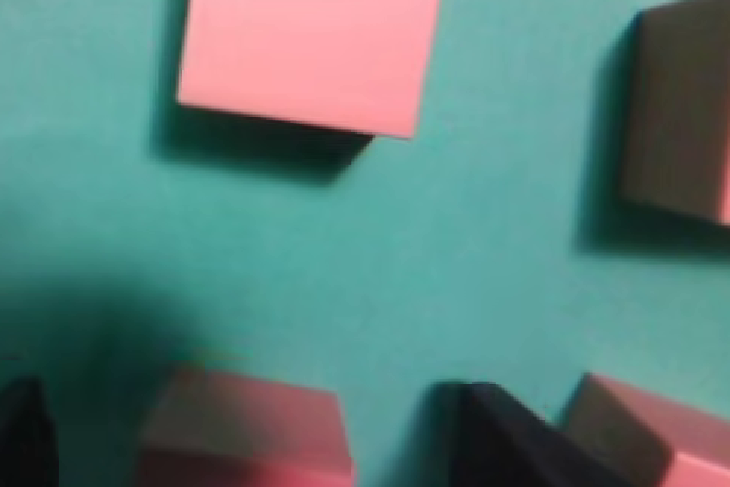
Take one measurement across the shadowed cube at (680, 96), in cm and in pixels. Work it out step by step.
Physical size ≈ 3.1 cm
Opposite edges: (680, 2), (680, 211)
Apparent size = 211 − 2 = 209 px
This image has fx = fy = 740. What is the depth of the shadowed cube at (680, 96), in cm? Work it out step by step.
Depth = focal length × physical size / apparent size = 740 × 3.1 / 209 = 11.0 cm
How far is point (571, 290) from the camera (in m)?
0.128
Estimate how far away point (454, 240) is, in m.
0.127
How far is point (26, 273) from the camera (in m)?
0.130
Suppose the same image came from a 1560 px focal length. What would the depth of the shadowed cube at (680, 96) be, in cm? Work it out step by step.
Depth = focal length × physical size / apparent size = 1560 × 3.1 / 209 = 23.1 cm
